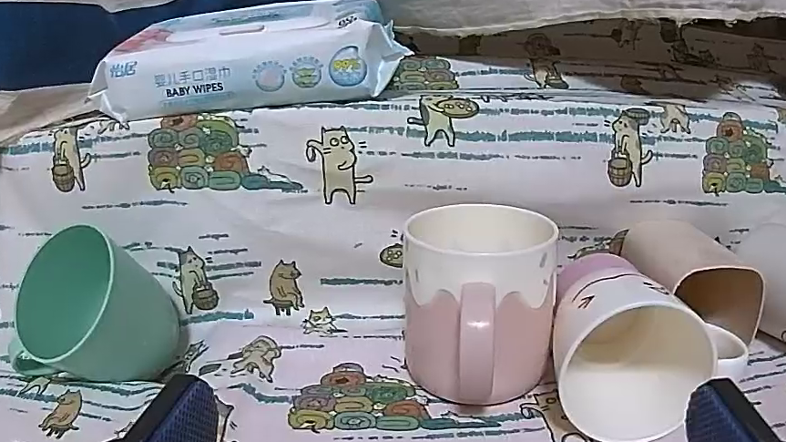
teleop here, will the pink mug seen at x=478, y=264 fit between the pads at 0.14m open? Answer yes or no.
Yes
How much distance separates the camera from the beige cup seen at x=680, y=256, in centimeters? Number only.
32.7
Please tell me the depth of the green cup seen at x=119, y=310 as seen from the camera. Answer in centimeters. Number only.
27.7
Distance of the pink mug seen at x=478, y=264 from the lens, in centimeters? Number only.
26.1
